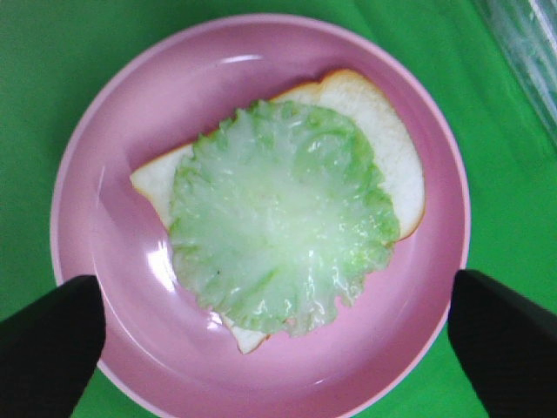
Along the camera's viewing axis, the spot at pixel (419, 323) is 23.8 cm out.
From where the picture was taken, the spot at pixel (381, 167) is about 22.2 cm away.
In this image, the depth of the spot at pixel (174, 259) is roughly 20.9 cm.
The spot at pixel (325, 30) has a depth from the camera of 20.5 cm.
